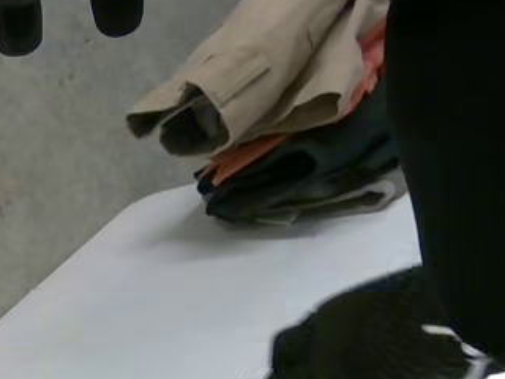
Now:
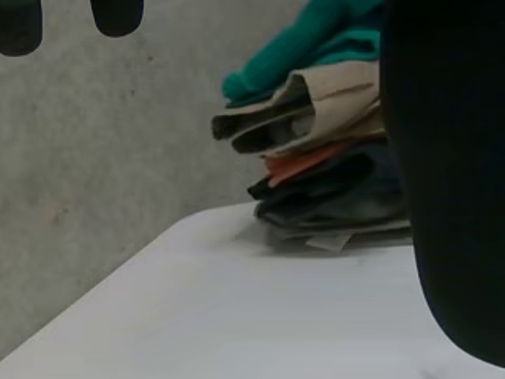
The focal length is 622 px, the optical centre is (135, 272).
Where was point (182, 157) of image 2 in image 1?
[127, 140]
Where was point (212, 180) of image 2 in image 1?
[159, 163]
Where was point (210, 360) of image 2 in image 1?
[164, 346]
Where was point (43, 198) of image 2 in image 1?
out of view
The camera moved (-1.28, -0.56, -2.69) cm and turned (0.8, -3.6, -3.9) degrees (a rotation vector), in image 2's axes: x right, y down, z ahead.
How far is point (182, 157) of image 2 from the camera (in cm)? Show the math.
Match in image 1: (127, 140)
Lens distortion: small
Corrected for the turn = (127, 140) rotated by (-0.8, 3.6, 3.9) degrees = (175, 150)
Disparity in x = 175 - 182 = -7 px, too small to triangulate
Depth ~ 100.5 cm
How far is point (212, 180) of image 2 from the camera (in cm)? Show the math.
Match in image 1: (159, 163)
Lens distortion: small
Corrected for the turn = (159, 163) rotated by (-0.8, 3.6, 3.9) degrees = (205, 175)
Disparity in x = 205 - 212 = -7 px, too small to triangulate
Depth ~ 105.5 cm
